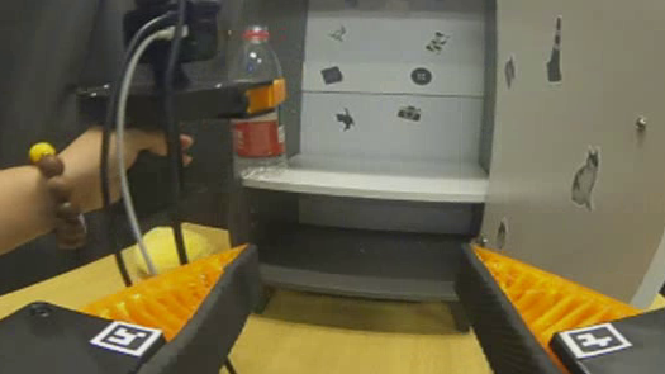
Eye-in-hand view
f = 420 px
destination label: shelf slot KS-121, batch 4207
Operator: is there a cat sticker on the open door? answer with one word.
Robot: yes
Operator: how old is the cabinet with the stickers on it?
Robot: i can't tell its age from a photo.
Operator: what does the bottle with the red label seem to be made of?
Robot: clear plastic
Operator: Which is the more faraway one, the surface at (640, 129) or the surface at (587, 341)? Answer in a sentence.
Robot: Comparing the surface at (640, 129) with the surface at (587, 341), the object at greater depth is the surface at (640, 129).
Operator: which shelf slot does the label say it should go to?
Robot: the label says it should go to shelf slot KS-121.
Operator: Say the depth of the surface at (590, 335). Answer in a sentence.
Robot: The surface at (590, 335) sits 7.7 cm from the camera.
Operator: how far away is the cabinet door @ (601, 25) from the camera in this shot
Answer in a sentence.
Robot: The depth of the cabinet door @ (601, 25) is 18.4 cm.
